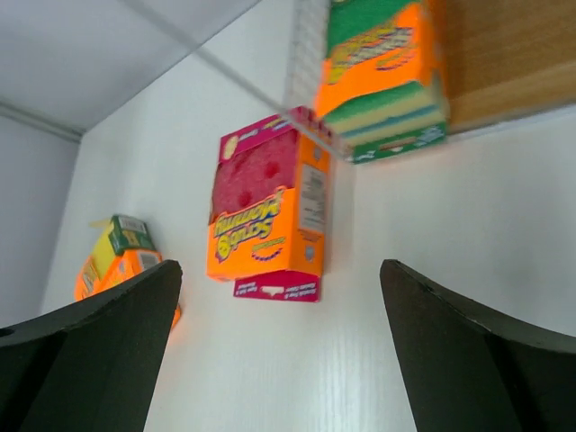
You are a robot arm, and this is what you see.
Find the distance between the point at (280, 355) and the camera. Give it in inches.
About 11.2 inches
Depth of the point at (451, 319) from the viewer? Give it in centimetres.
About 8.8 centimetres
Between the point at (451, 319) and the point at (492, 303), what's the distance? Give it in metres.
About 0.132 metres
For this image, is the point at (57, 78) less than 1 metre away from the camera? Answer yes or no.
Yes
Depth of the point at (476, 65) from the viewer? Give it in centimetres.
About 22.3 centimetres
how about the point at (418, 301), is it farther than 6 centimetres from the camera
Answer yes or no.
Yes
